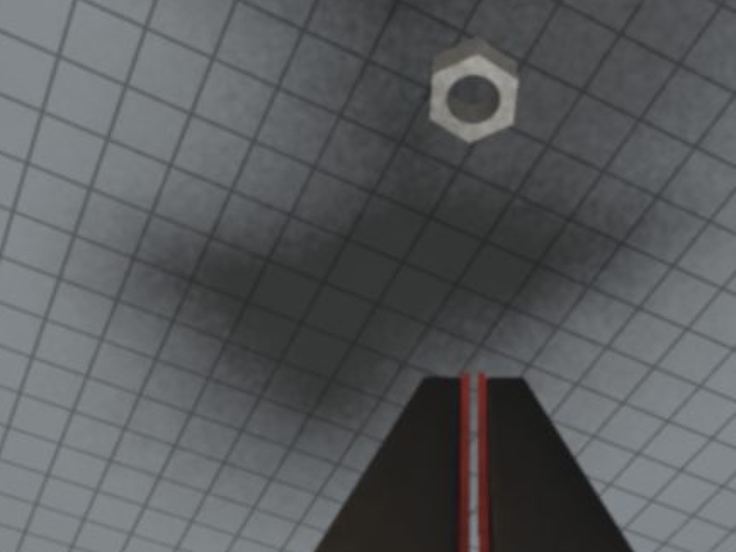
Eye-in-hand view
> How far back from the lens is the nut near [481, 112], in centimeters? Reply in plain English.
In camera coordinates, the nut near [481, 112] has a depth of 19.1 cm.
> How far back from the lens is the point at [162, 102], in centimeters? Reply in plain English.
Looking through the camera, the point at [162, 102] is about 20.1 cm away.
> How do the point at [286, 313] and the point at [701, 22] compare, which is closer to the camera? Reply in plain English.
Measured from the camera, the closer of the point at [286, 313] and the point at [701, 22] is the point at [701, 22].
> Tell me: the point at [12, 43] or the point at [276, 481], which is nearer the camera? Reply in plain English.
Between the point at [276, 481] and the point at [12, 43], the nearer to the camera turns out to be the point at [12, 43].
